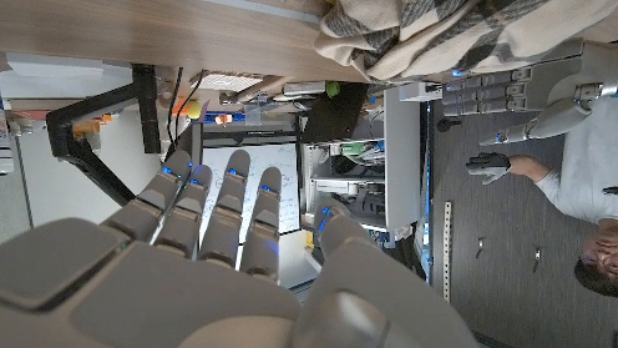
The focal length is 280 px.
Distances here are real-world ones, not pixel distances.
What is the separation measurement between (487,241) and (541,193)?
1.506 ft

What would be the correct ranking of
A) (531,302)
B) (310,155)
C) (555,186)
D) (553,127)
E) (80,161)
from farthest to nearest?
(310,155), (531,302), (555,186), (80,161), (553,127)

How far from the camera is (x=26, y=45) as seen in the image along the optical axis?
1.239 feet

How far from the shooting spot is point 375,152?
2417 millimetres

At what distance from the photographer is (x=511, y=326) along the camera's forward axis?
2.184 m

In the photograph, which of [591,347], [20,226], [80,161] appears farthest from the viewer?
[591,347]

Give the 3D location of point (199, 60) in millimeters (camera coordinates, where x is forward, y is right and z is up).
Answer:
(537, -219, 207)

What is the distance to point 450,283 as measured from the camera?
2.515 metres

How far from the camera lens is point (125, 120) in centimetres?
171.9

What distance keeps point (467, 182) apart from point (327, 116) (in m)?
1.700

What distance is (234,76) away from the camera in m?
0.757

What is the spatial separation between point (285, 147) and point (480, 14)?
2.235 meters

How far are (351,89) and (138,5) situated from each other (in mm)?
805

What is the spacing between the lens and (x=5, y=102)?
68.1 centimetres

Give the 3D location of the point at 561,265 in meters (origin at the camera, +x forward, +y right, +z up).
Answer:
(1.939, 1.548, -0.534)

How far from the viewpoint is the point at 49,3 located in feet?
0.961

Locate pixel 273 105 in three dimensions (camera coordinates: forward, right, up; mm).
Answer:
(1250, -168, 282)

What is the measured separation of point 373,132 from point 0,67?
7.299 ft

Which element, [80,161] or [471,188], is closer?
[80,161]

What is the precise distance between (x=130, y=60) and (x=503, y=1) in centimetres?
54.9

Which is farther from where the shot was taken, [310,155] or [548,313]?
[310,155]

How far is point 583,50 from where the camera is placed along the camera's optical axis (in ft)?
1.465
